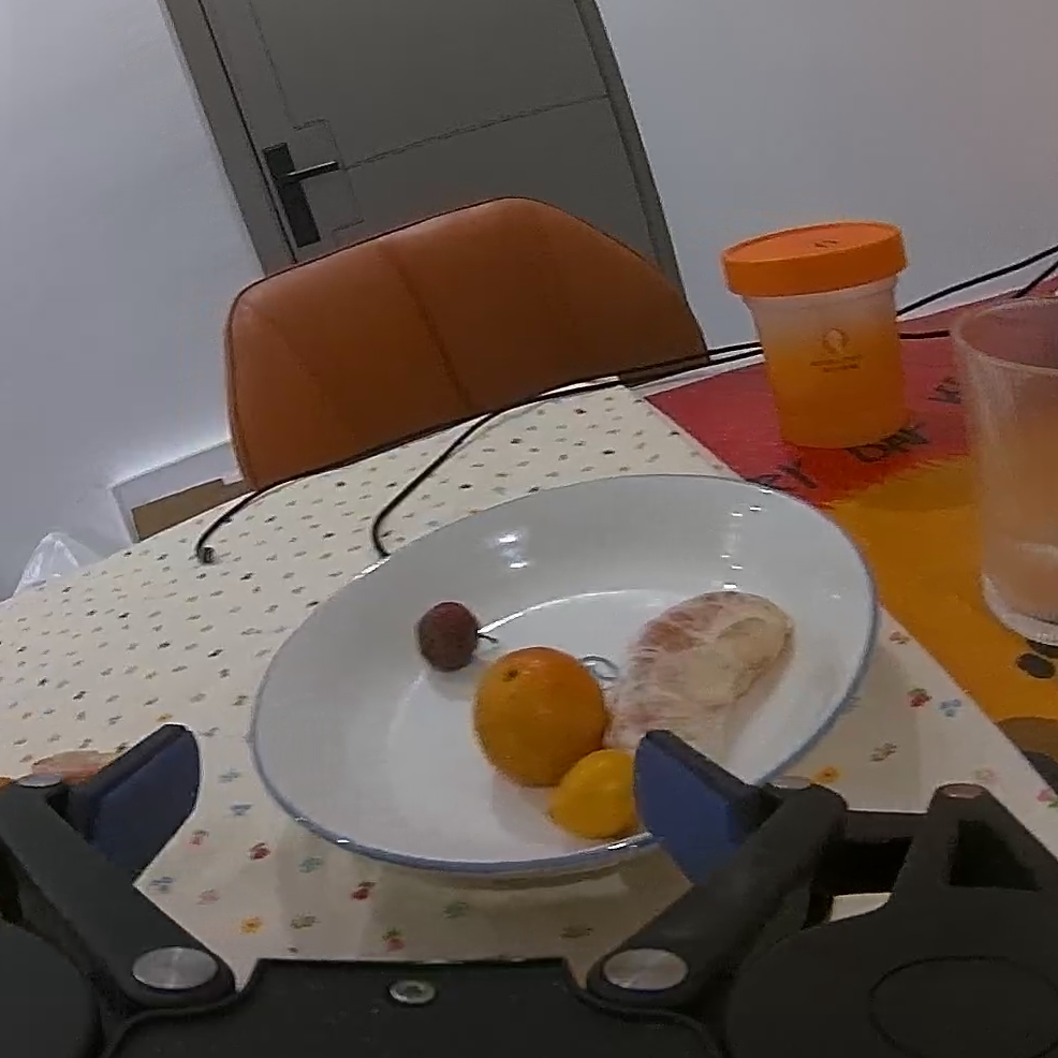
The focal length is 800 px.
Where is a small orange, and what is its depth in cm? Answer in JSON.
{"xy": [541, 711], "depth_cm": 22.0}
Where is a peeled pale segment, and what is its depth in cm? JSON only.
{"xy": [702, 654], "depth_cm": 23.7}
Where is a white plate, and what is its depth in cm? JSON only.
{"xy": [363, 736], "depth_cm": 27.5}
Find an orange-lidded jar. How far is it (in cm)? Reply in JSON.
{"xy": [816, 291], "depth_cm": 33.5}
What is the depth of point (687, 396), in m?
0.516
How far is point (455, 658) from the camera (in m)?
0.299
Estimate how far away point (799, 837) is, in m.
0.075
